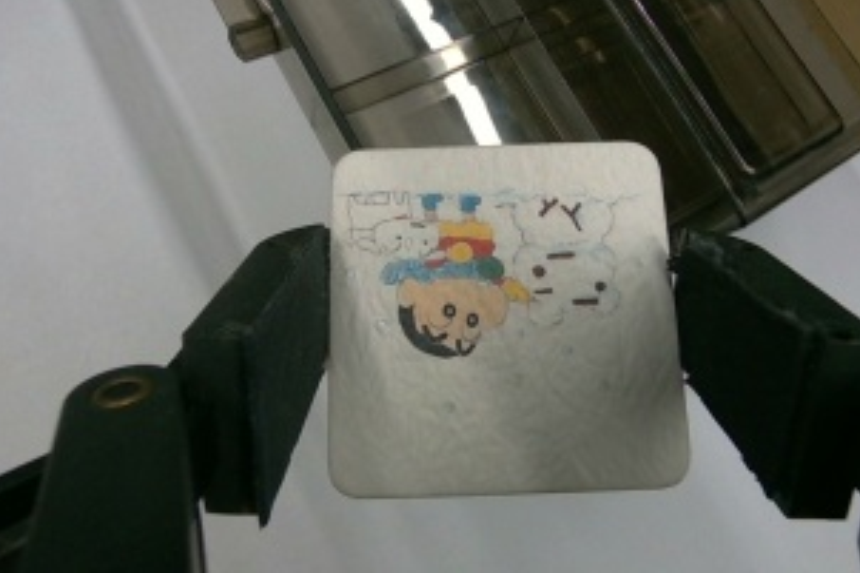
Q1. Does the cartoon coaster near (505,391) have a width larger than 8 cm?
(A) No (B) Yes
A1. A

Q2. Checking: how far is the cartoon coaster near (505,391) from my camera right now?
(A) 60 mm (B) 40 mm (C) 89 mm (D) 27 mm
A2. C

